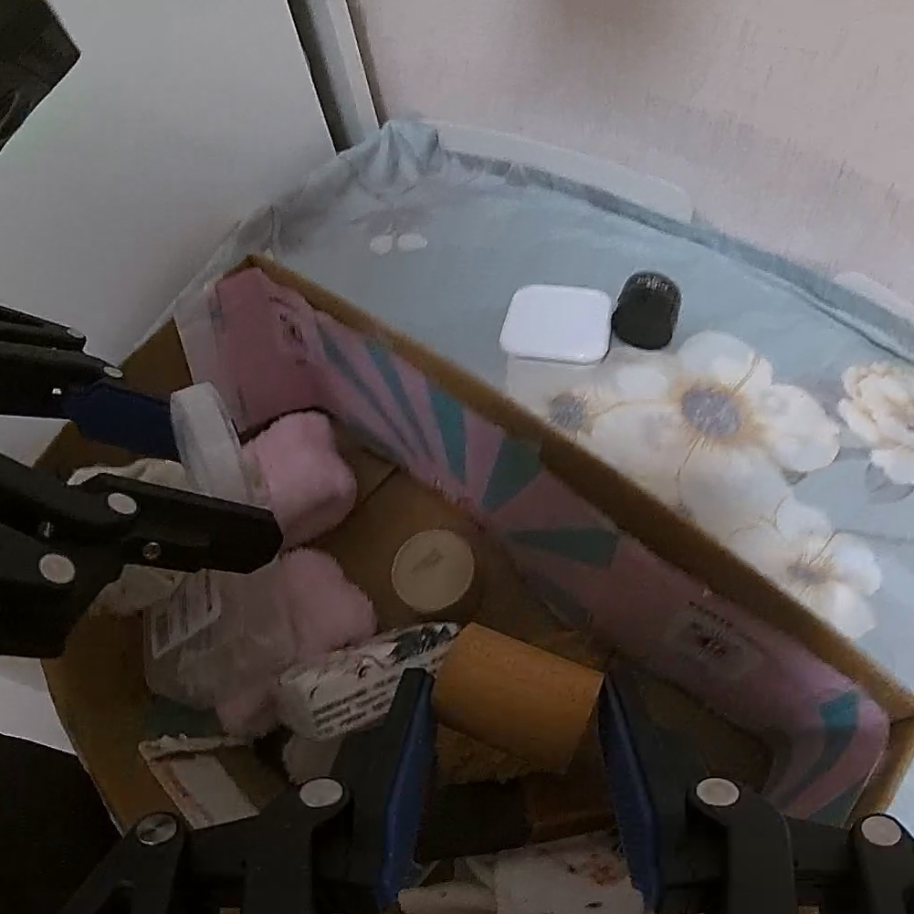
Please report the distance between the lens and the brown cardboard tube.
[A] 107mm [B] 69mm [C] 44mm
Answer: [A] 107mm
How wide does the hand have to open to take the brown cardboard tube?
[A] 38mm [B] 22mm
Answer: [B] 22mm
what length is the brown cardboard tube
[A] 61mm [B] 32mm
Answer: [B] 32mm
